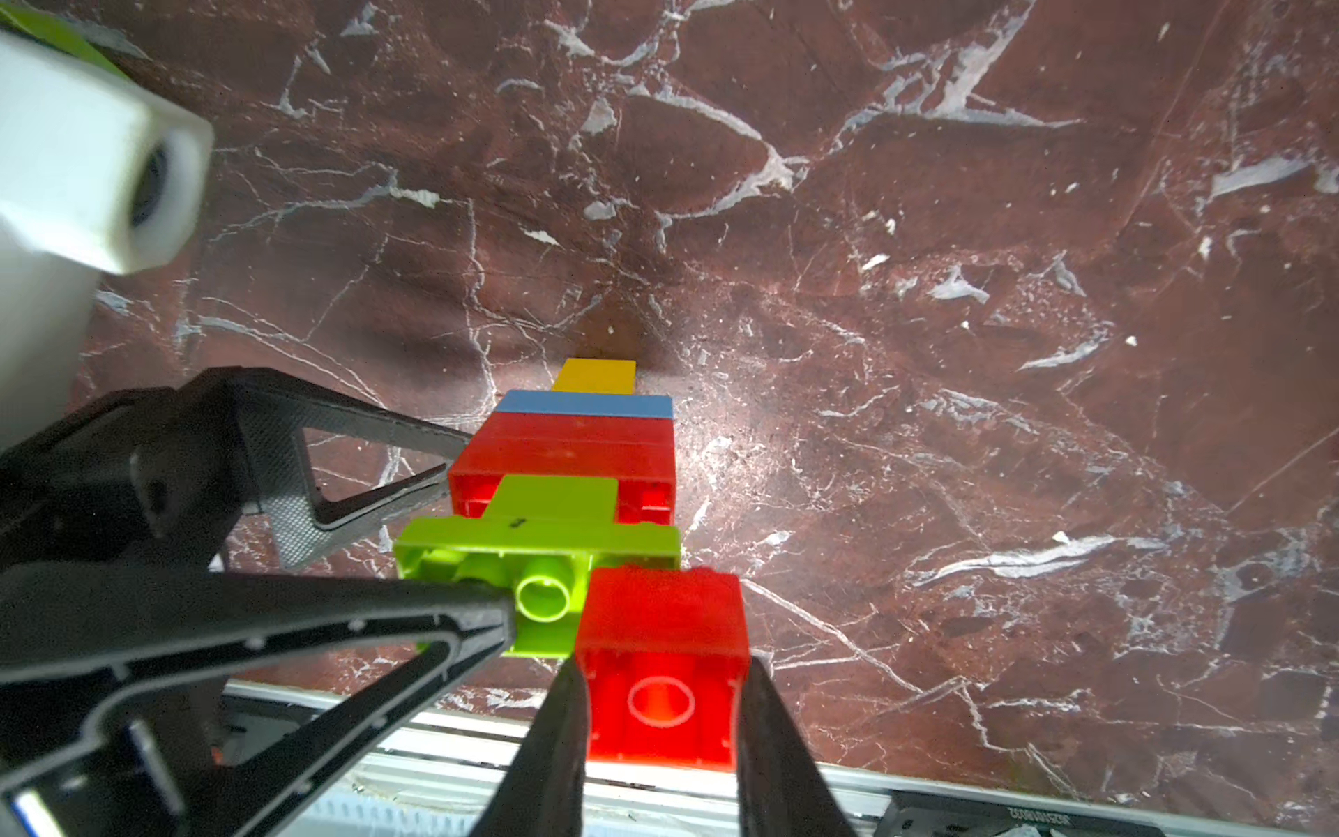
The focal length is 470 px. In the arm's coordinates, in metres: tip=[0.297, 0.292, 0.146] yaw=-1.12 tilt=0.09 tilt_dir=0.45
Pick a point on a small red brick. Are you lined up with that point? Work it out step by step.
Small red brick: pixel (664, 615)
Where the gripper would land: (662, 678)
Gap right in the picture ≈ 0.000 m
Gap up in the picture ≈ 0.013 m
Picture right, in the arm's axes = (cos(yaw), sin(yaw)) = (cos(-1.12), sin(-1.12)) = (0.436, -0.900)
Picture up, in the arm's axes = (-sin(yaw), cos(yaw)) = (0.900, 0.436)
Move = gap right × picture right + gap up × picture up = 0.000 × (0.436, -0.900) + 0.013 × (0.900, 0.436) = (0.012, 0.006) m
New position = tip + move = (0.297, 0.292) + (0.012, 0.006) = (0.309, 0.298) m
Length of the move = √(0.012² + 0.006²) = 0.013 m
Lined up (within 0.02 m)? 0.013 < 0.02, so yes
